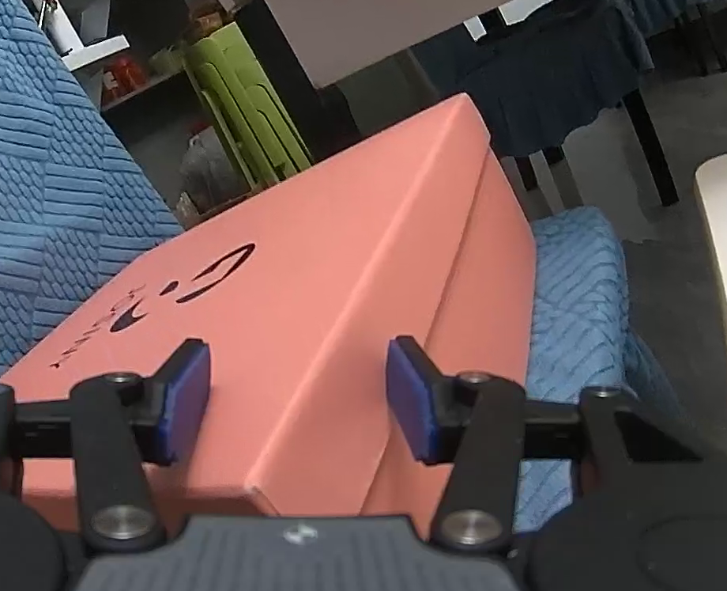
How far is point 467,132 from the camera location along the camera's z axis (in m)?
0.299

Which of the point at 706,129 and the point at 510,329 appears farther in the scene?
the point at 706,129

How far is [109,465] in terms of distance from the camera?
0.227ft

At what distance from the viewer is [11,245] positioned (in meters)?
0.409

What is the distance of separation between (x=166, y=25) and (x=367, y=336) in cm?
252.4

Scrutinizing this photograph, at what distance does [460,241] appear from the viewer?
238 mm

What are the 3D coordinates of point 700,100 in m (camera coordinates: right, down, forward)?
(0.937, -0.489, 1.355)

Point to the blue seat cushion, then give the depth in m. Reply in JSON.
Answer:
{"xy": [580, 289], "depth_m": 0.334}

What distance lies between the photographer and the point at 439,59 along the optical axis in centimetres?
112.1

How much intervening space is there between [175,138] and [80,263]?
2156mm

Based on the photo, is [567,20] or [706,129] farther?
[706,129]

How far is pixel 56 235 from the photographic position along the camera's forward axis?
0.444 meters

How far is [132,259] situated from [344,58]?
27.9cm

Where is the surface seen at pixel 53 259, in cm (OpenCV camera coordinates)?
(-25.4, -2.4, 43.7)

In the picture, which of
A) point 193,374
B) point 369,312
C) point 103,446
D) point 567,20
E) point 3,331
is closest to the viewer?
point 103,446

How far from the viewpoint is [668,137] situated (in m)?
1.309

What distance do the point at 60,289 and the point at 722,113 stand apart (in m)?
1.468

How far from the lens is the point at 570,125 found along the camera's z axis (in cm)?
105.0
